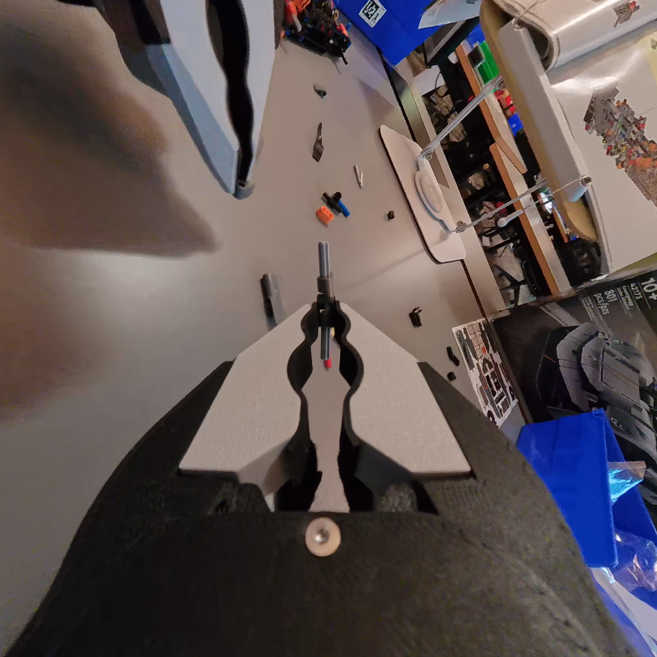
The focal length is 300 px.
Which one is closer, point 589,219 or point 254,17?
point 254,17

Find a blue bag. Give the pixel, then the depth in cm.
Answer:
[568,487], 30.0 cm

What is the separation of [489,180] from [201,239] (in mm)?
2054

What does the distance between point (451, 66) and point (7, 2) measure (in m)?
2.18

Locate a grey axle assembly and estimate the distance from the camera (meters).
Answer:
[325,285], 0.132 meters

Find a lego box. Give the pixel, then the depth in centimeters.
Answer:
(598,362), 45.2 centimeters

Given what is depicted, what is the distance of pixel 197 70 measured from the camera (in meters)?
0.12

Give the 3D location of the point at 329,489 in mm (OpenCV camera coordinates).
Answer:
(0, 105, 188)

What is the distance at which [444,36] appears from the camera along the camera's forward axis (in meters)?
0.70

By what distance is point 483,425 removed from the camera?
0.07m

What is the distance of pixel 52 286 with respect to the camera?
0.410 ft

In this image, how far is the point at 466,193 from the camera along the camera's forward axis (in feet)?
11.91

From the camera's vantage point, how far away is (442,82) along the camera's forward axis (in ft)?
8.02

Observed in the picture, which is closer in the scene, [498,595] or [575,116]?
[498,595]

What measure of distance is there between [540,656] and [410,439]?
0.121ft

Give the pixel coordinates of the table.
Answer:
(127, 362)

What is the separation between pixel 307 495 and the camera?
0.18 m

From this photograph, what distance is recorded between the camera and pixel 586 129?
13.70 inches

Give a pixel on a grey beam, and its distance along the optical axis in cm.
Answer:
[271, 299], 19.6 cm

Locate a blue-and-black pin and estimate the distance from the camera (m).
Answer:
(338, 204), 0.293 m

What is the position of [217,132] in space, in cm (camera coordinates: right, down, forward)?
(-5.2, -9.1, 13.9)

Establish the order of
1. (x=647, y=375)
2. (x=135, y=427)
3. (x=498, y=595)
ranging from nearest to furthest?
(x=498, y=595)
(x=135, y=427)
(x=647, y=375)

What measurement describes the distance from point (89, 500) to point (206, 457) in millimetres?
89
